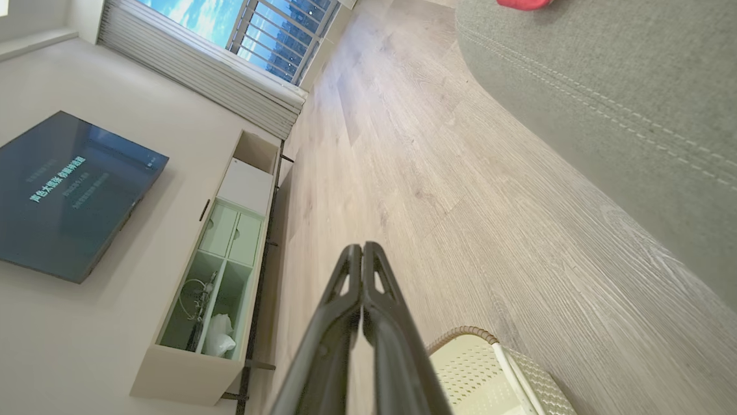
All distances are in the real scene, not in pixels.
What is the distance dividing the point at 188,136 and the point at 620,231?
3.100 meters

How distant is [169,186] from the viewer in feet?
7.365

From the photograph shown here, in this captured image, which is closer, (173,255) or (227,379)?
(227,379)

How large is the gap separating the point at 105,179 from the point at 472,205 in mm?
2118

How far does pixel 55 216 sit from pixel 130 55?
2.437m

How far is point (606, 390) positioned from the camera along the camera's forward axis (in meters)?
0.417

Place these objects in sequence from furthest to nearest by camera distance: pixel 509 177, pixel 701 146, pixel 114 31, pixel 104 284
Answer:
pixel 114 31 → pixel 104 284 → pixel 509 177 → pixel 701 146

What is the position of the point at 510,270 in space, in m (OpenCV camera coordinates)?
(0.261, 0.117, 0.603)

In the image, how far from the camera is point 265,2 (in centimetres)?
325.0

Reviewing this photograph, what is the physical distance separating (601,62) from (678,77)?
0.051 m

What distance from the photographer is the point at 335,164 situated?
5.867ft

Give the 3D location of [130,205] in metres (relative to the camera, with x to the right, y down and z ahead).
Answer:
(-1.388, -0.008, 1.831)

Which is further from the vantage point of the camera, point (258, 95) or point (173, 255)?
point (258, 95)

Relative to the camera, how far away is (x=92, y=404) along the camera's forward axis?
3.904 feet

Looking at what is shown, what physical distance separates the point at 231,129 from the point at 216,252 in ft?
6.797

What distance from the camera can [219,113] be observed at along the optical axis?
3.413 meters

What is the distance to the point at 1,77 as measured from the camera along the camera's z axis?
207.5cm

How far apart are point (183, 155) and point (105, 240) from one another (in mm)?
1157

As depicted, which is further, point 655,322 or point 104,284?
point 104,284

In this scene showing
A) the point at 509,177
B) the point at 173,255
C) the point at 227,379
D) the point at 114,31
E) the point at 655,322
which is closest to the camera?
the point at 655,322

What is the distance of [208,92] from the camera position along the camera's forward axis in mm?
3462

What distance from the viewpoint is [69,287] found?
1423 millimetres

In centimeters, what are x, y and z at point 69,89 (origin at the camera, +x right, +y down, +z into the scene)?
(-234.0, -92.5, 237.9)
